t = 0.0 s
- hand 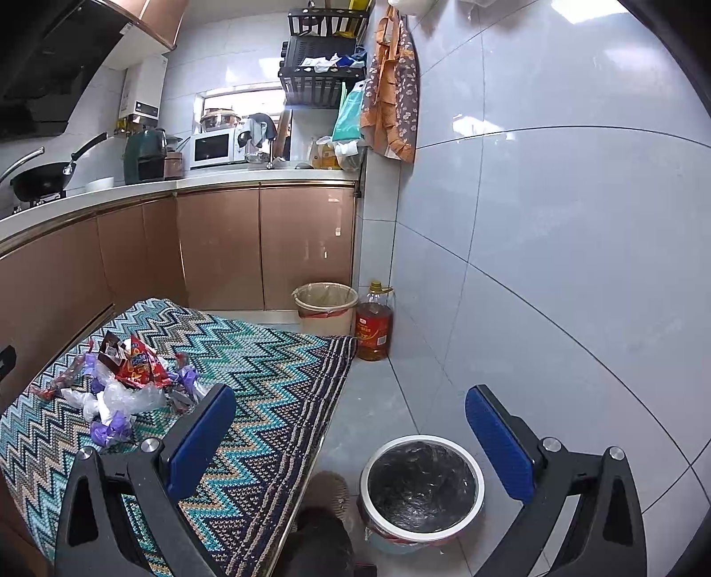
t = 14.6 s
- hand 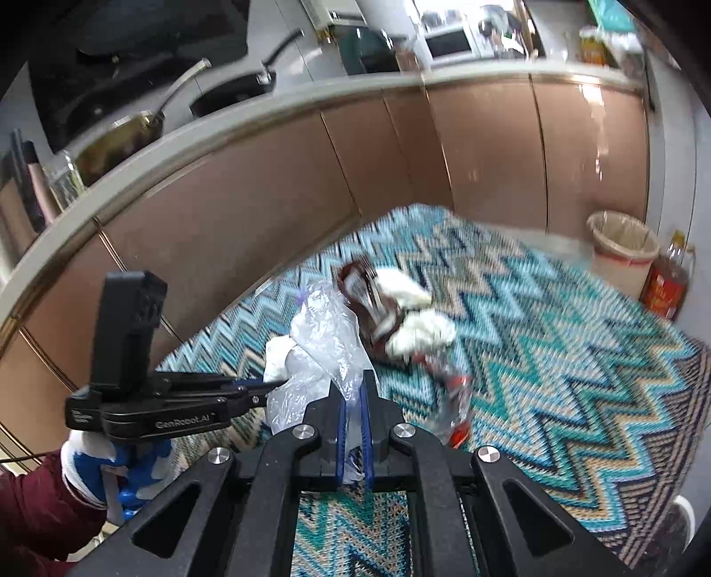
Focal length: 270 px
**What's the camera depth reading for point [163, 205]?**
roughly 387 millimetres

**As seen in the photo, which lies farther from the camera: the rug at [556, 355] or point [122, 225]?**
point [122, 225]

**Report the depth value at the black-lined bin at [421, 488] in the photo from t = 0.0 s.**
roughly 533 millimetres

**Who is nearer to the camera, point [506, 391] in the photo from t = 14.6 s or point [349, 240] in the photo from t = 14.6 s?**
point [506, 391] in the photo from t = 14.6 s

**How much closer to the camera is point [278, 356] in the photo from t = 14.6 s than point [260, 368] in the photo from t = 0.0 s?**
215 millimetres

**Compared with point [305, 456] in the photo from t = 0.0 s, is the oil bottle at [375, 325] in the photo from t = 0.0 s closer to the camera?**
no

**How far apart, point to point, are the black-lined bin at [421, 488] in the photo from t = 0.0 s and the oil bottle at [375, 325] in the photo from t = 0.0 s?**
roughly 712 millimetres

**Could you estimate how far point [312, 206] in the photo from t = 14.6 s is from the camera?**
roughly 628 millimetres

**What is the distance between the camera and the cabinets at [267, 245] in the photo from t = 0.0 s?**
roughly 1249 millimetres

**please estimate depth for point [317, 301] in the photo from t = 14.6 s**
roughly 160 millimetres

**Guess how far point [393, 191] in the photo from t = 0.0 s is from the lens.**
roughly 1035 millimetres

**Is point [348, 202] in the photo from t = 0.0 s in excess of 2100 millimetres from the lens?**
no

